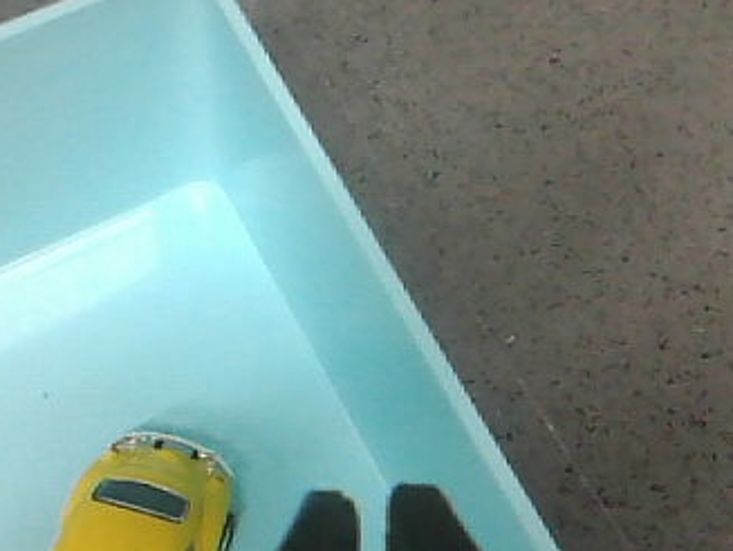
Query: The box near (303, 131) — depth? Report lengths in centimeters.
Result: 28 centimeters or so.
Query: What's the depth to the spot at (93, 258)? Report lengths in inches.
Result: I'd estimate 14 inches.
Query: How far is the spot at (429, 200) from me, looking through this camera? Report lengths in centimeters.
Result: Roughly 38 centimeters.
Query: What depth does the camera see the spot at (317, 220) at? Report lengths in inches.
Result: About 12 inches.
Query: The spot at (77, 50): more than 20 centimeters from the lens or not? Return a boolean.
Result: true
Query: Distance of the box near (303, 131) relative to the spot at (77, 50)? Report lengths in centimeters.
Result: Best guess: 7 centimeters.
